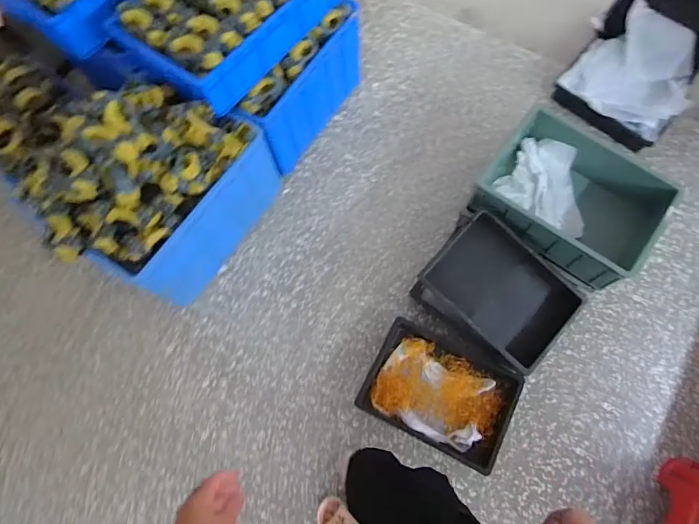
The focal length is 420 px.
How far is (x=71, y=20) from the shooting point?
124.2 cm

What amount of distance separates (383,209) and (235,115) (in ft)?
1.871

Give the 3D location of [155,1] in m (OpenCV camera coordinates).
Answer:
(-0.519, -0.702, 1.182)

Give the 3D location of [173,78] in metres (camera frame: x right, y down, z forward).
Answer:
(-0.506, -0.535, 1.271)

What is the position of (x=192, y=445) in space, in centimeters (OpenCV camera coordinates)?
(-46.9, 55.5, 131.3)

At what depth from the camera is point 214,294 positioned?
144.8 centimetres

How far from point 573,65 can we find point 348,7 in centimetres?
85.5

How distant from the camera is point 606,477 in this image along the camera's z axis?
111.9cm

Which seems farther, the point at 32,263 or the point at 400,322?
the point at 32,263

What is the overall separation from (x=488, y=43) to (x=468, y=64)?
124 millimetres

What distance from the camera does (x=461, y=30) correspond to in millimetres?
1721

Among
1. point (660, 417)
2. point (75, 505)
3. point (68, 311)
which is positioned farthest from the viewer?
point (68, 311)

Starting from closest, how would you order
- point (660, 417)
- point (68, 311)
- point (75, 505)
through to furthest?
point (660, 417)
point (75, 505)
point (68, 311)

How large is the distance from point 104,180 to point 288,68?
61.5cm

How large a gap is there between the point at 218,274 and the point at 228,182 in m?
0.355

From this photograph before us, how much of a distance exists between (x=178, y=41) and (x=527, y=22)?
130.0 cm

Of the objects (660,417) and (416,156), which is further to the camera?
(416,156)

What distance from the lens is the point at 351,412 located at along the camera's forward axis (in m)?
1.295

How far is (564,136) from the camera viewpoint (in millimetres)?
1261

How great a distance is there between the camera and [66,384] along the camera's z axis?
1.409m

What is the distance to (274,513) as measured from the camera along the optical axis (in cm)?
122.6

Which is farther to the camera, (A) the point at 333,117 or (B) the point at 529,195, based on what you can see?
(A) the point at 333,117

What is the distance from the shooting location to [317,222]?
4.930 feet
